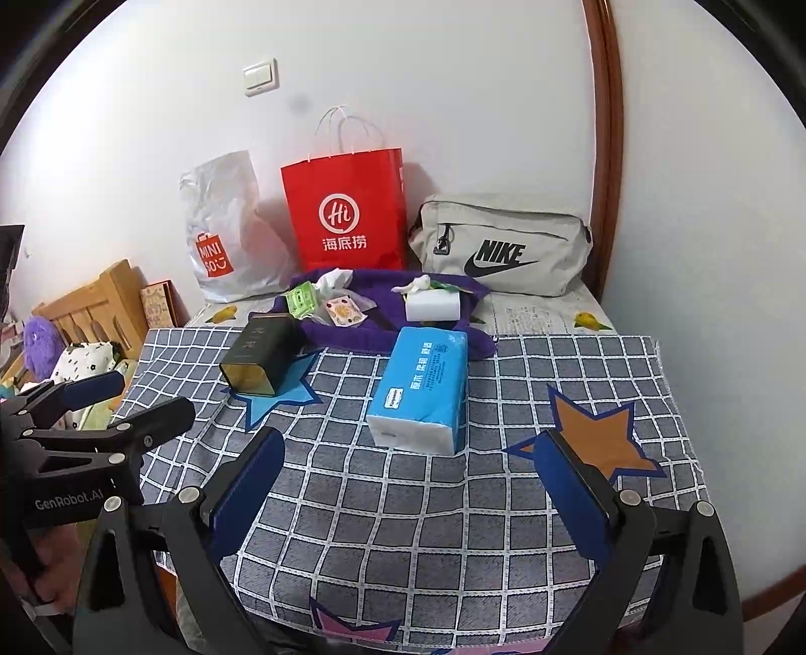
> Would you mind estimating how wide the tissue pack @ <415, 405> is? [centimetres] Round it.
9 cm, roughly.
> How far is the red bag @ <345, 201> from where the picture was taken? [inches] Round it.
It's about 22 in away.
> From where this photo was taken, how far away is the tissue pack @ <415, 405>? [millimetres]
The tissue pack @ <415, 405> sits about 303 mm away.
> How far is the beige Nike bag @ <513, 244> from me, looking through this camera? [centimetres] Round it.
Approximately 54 cm.
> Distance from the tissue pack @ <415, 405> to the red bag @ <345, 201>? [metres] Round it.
Around 0.44 m, point to point.
